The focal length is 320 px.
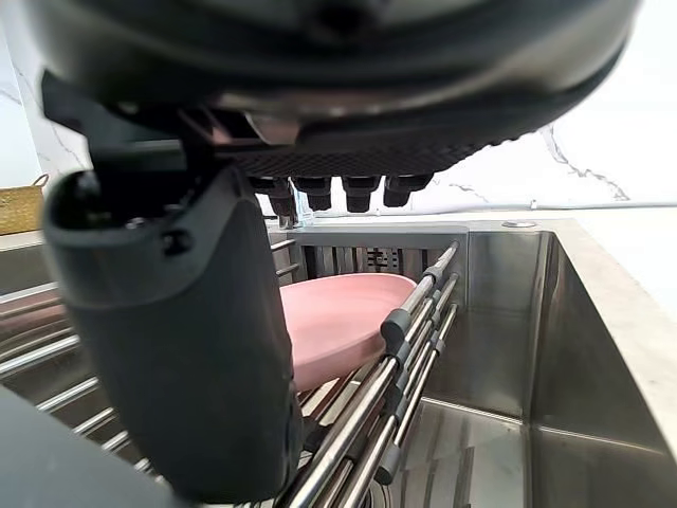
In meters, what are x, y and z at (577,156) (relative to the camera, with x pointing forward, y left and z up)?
(0.371, -0.273, 0.123)

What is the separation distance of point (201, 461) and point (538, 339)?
315 millimetres

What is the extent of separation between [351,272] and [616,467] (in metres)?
0.301

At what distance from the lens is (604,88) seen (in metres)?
0.346

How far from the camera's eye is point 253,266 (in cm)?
5.9

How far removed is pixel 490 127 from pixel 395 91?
0.018 metres

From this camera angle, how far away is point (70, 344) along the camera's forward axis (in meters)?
0.206

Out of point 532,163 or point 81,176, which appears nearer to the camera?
point 81,176

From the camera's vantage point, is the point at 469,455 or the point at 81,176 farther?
the point at 469,455

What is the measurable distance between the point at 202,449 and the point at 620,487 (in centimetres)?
11.5

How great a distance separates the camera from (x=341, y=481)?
11.1 centimetres

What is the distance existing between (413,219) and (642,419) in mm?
382

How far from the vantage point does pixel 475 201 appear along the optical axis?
0.431 meters

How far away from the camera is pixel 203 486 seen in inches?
2.57

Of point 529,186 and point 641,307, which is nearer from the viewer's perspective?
point 641,307

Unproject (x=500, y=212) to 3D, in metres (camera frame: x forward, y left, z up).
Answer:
(0.412, -0.203, 0.063)

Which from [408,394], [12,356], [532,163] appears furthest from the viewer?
[532,163]

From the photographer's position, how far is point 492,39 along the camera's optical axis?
0.040 meters

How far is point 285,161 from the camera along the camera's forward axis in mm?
65

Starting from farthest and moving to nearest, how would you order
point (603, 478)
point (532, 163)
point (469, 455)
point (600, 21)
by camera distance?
point (532, 163) > point (469, 455) > point (603, 478) > point (600, 21)

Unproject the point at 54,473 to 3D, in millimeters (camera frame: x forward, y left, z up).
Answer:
(62, 58, -42)

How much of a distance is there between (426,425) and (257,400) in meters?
0.346

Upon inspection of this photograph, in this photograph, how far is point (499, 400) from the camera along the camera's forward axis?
13.30 inches
